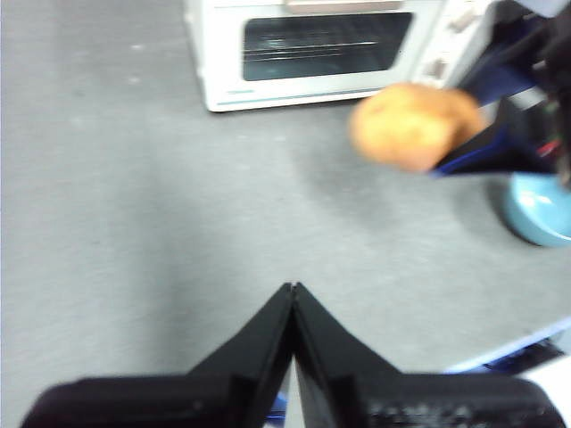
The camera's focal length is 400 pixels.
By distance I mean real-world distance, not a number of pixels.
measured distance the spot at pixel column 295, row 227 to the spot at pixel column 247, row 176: 9.4 centimeters
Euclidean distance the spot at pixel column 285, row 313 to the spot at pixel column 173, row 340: 33.6 centimeters
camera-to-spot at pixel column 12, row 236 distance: 43.8 centimeters
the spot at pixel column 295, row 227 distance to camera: 49.4 centimeters
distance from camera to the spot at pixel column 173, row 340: 40.6 centimeters
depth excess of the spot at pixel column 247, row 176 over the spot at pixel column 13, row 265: 10.1 centimeters
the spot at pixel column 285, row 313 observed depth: 10.6 centimeters
